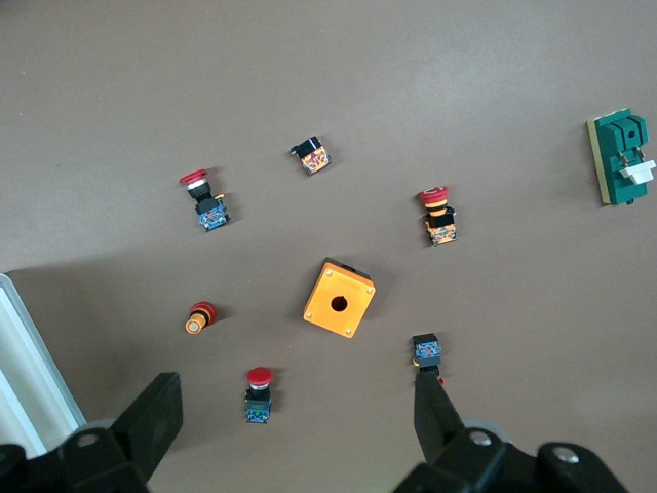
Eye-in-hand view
the red-capped push button at [259, 394] distance to camera	59.6 centimeters
